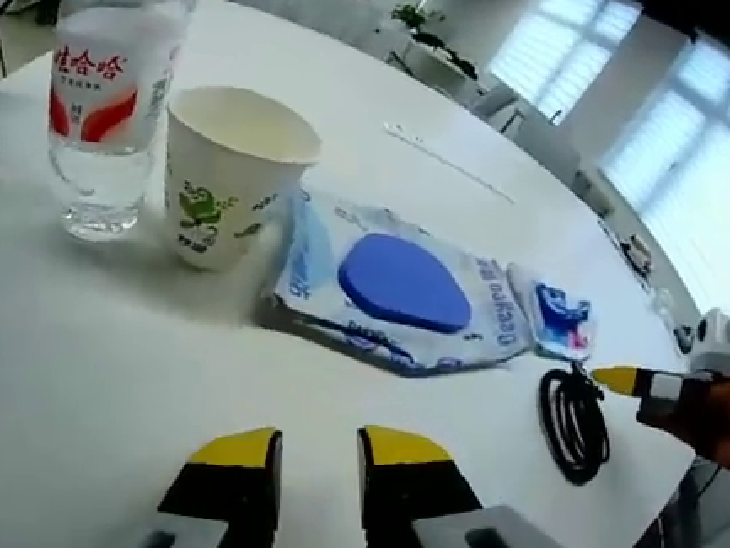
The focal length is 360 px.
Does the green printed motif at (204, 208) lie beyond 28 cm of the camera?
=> Nope
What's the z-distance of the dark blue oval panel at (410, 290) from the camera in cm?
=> 23.9 cm
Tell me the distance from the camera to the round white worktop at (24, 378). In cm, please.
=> 9.0 cm
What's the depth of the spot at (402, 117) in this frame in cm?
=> 56.3 cm
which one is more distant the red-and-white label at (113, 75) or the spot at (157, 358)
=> The spot at (157, 358)
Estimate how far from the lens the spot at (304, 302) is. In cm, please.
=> 18.2 cm
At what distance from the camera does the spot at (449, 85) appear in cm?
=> 313.5 cm
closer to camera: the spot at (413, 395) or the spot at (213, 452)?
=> The spot at (213, 452)
